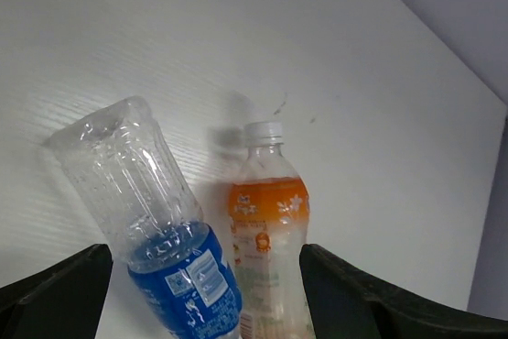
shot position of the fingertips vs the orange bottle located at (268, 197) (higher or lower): Lower.
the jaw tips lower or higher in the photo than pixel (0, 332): Higher.
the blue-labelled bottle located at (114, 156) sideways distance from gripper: Left by 0.053 metres.
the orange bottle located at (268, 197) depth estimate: 0.255 metres.
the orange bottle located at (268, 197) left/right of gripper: Right.
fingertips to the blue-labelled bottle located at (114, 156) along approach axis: 0.072 metres.
